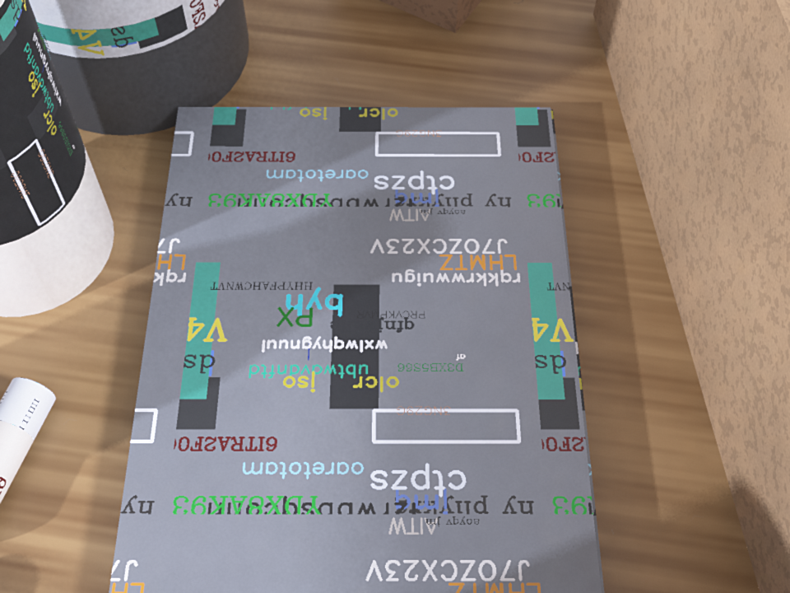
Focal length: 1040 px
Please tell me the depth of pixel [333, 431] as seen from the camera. around 31.5 centimeters
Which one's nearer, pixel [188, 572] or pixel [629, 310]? pixel [188, 572]
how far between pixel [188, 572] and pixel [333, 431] around 5.8 centimeters
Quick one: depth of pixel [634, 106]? around 37.9 centimeters
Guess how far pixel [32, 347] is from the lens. around 34.2 centimeters
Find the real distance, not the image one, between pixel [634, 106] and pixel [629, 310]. around 8.0 centimeters
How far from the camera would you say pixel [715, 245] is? around 31.1 centimeters
